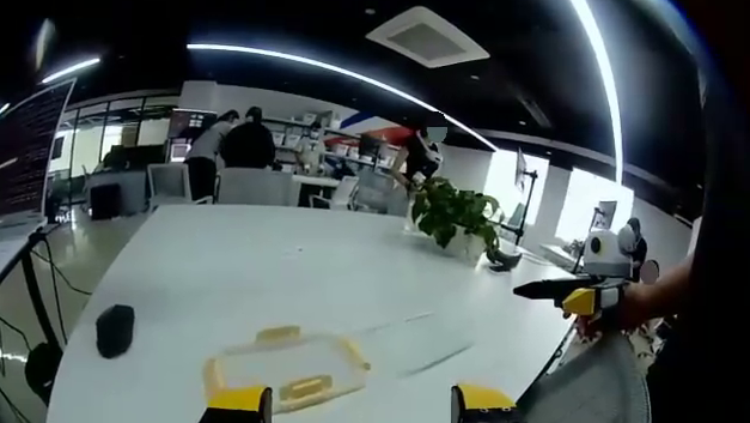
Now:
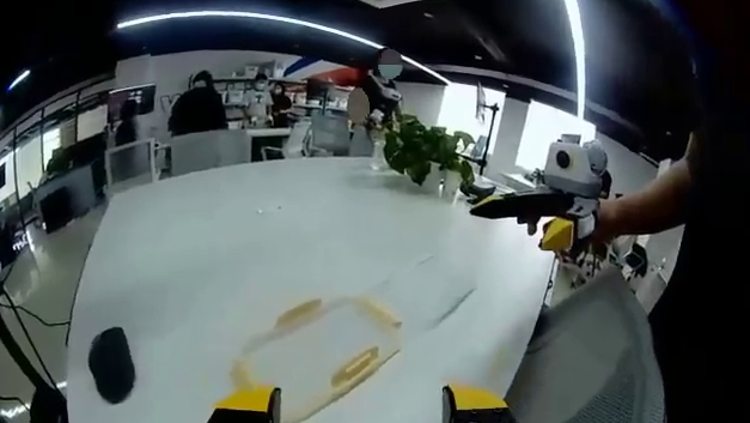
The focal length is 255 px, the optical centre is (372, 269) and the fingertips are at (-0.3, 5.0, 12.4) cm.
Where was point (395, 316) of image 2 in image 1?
[364, 358]
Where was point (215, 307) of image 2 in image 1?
[214, 316]
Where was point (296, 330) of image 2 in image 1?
[271, 349]
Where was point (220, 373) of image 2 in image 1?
[196, 364]
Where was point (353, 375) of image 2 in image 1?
[302, 395]
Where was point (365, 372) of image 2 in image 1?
[316, 397]
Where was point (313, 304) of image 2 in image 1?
[292, 330]
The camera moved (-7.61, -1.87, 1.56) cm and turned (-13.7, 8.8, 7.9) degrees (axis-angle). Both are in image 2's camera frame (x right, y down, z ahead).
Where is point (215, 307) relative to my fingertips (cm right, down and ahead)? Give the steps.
Match in image 1: (214, 316)
Lens distortion: too large to triangulate
Depth ≈ 28.2 cm
Right of the camera ≈ -20.3 cm
Down from the camera ≈ 4.8 cm
From the fingertips = (right, down, depth) - fingertips = (-20.3, 4.8, 28.2) - (-0.3, 5.0, 12.4) = (-20.0, -0.2, 15.8) cm
Would the fingertips close on that exact spot? no
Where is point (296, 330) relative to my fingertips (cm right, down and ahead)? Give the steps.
Match in image 1: (271, 349)
Lens distortion: too large to triangulate
Depth ≈ 28.4 cm
Right of the camera ≈ -9.0 cm
Down from the camera ≈ 7.1 cm
From the fingertips = (right, down, depth) - fingertips = (-9.0, 7.1, 28.4) - (-0.3, 5.0, 12.4) = (-8.7, 2.1, 16.0) cm
Would the fingertips close on that exact spot? no
